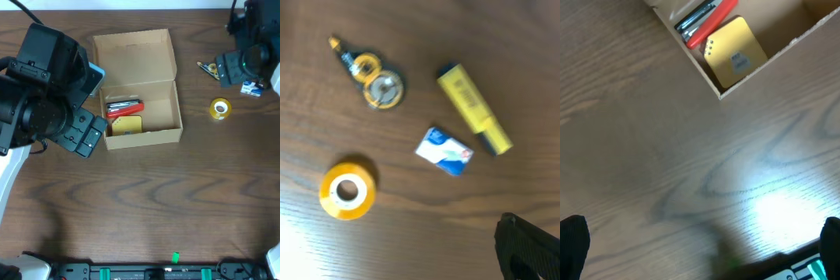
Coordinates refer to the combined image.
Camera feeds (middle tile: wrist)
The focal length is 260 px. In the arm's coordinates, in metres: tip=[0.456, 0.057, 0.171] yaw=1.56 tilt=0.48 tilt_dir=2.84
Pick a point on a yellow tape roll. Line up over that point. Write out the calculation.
Yellow tape roll: at (346, 191)
Spot straight below the gripper: (360, 179)
Offset right in the picture ≈ -0.013 m
Offset up in the picture ≈ -0.015 m
Picture right, in the arm's axes = (cos(yaw), sin(yaw)) = (cos(1.56), sin(1.56)) = (0.011, 1.000)
Picture up, in the arm's axes = (-sin(yaw), cos(yaw)) = (-1.000, 0.011)
Move = offset right × picture right + offset up × picture up = -0.013 × (0.011, 1.000) + (-0.015) × (-1.000, 0.011) = (0.015, -0.013) m
Goal = tip + move = (0.456, 0.057) + (0.015, -0.013) = (0.471, 0.044) m
Distance to move = √(0.015² + (-0.013)²) = 0.01985 m
Lined up already (within 0.02 m)? 0.01985 < 0.02, so yes
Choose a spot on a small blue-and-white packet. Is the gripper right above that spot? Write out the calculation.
Small blue-and-white packet: at (445, 151)
Spot straight below the gripper: (360, 179)
Offset right in the picture ≈ 0.090 m
Offset up in the picture ≈ 0.028 m
Picture right, in the arm's axes = (cos(yaw), sin(yaw)) = (cos(1.56), sin(1.56)) = (0.011, 1.000)
Picture up, in the arm's axes = (-sin(yaw), cos(yaw)) = (-1.000, 0.011)
Move = offset right × picture right + offset up × picture up = 0.090 × (0.011, 1.000) + 0.028 × (-1.000, 0.011) = (-0.027, 0.090) m
Goal = tip + move = (0.456, 0.057) + (-0.027, 0.090) = (0.429, 0.147) m
Distance to move = √((-0.027)² + 0.090²) = 0.094 m
Lined up (within 0.02 m)? 0.094 ≥ 0.02, so no
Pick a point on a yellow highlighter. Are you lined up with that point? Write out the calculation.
Yellow highlighter: at (473, 109)
Spot straight below the gripper: (360, 179)
Offset right in the picture ≈ 0.121 m
Offset up in the picture ≈ 0.073 m
Picture right, in the arm's axes = (cos(yaw), sin(yaw)) = (cos(1.56), sin(1.56)) = (0.011, 1.000)
Picture up, in the arm's axes = (-sin(yaw), cos(yaw)) = (-1.000, 0.011)
Move = offset right × picture right + offset up × picture up = 0.121 × (0.011, 1.000) + 0.073 × (-1.000, 0.011) = (-0.072, 0.122) m
Goal = tip + move = (0.456, 0.057) + (-0.072, 0.122) = (0.384, 0.179) m
Distance to move = √((-0.072)² + 0.122²) = 0.142 m
Lined up (within 0.02 m)? 0.142 ≥ 0.02, so no
